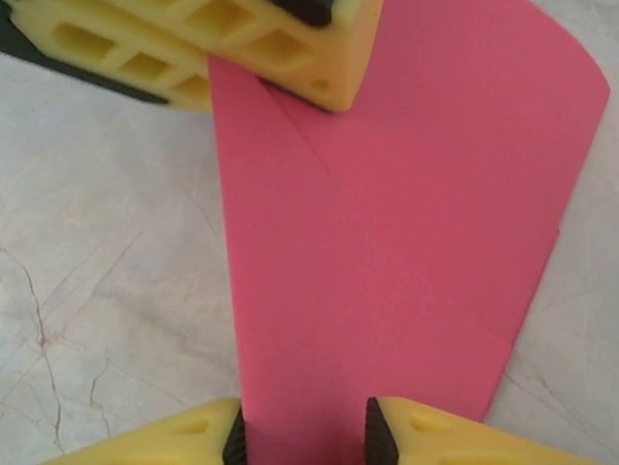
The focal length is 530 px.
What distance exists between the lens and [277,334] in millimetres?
96

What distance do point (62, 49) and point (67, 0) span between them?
0.016 m

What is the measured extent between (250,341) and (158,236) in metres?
0.065

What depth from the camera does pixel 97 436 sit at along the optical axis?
0.118 meters

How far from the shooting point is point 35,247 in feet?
0.489

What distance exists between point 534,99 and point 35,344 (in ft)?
0.487

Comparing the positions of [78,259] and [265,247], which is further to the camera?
[78,259]

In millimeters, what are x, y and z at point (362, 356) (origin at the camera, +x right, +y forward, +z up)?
(11, 106, -25)

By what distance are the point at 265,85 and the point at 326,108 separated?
14 millimetres

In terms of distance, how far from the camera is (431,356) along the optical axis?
11.4 cm

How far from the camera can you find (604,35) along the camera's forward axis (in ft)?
0.593

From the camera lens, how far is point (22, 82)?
192 millimetres

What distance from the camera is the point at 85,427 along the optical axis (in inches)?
4.69

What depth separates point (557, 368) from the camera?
119 millimetres

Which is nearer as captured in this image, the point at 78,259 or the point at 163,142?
the point at 78,259

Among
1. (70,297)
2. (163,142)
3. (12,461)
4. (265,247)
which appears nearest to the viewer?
(265,247)

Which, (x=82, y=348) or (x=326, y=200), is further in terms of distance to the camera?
(x=82, y=348)

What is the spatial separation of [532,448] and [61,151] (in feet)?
0.521

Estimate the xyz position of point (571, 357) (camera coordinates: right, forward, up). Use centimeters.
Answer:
(5.9, 12.0, -2.8)

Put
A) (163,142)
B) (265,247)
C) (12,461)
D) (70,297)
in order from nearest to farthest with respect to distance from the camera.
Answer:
1. (265,247)
2. (12,461)
3. (70,297)
4. (163,142)

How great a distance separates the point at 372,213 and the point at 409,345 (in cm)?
2.9

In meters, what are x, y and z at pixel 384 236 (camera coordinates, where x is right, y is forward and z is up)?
(0.016, 0.112, -0.001)

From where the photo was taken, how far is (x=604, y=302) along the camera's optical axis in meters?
0.126
